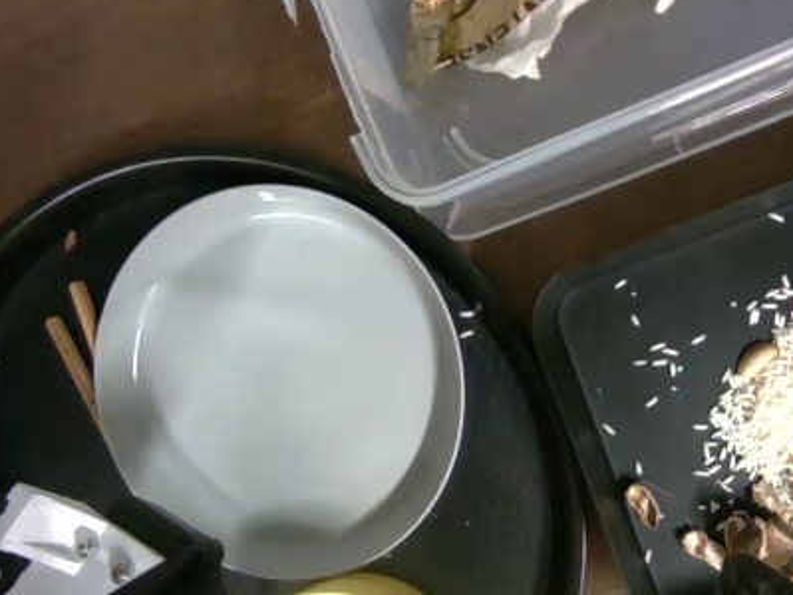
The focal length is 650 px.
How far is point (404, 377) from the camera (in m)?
0.308
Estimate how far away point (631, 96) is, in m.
0.279
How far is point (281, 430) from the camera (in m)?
0.323
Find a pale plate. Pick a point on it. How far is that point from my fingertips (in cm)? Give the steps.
Where the fingertips would meet: pixel (462, 583), depth ~ 9.5 cm
Pale plate: pixel (277, 367), depth ~ 31.9 cm
Ahead = object depth - fingertip depth = 31.9 - 9.5 = 22.4 cm
Right of the fingertips ~ -9.2 cm
Down from the fingertips ~ -2.5 cm
Distance = sqrt(ahead**2 + right**2 + down**2) = sqrt(22.4**2 + (-9.2)**2 + (-2.5)**2) = 24.3 cm
